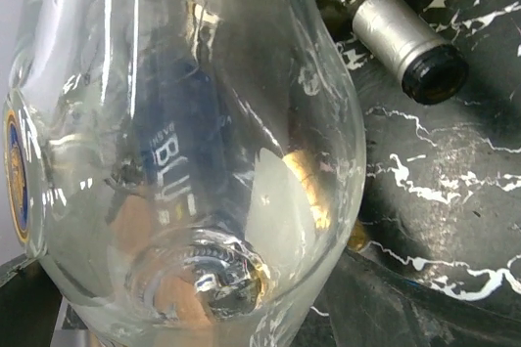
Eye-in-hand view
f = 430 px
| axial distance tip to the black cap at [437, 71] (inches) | 3.4 |
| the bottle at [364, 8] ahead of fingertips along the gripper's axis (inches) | 5.8 |
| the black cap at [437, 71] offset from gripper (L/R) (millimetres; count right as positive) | 112 |
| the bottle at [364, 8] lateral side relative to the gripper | right |
